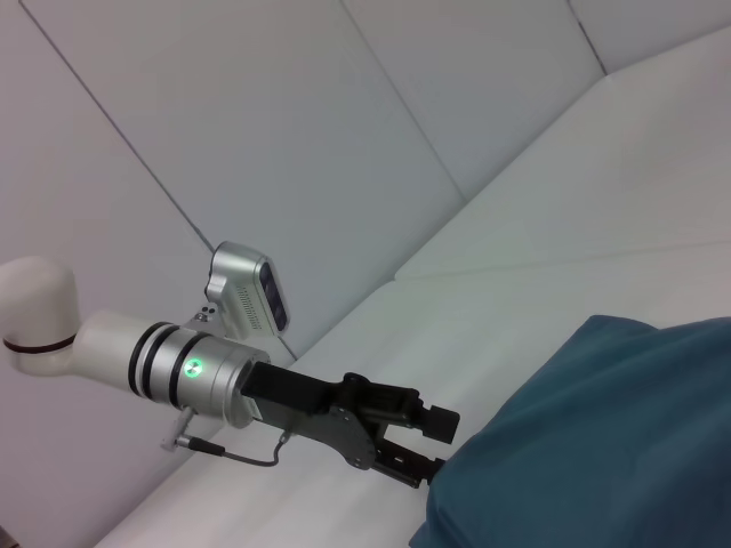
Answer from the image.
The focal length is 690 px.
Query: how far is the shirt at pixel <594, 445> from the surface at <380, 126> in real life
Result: approx. 0.758 m
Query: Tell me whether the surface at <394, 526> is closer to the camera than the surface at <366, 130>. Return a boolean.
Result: true
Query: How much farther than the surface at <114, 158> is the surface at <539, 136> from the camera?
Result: approx. 0.338 m
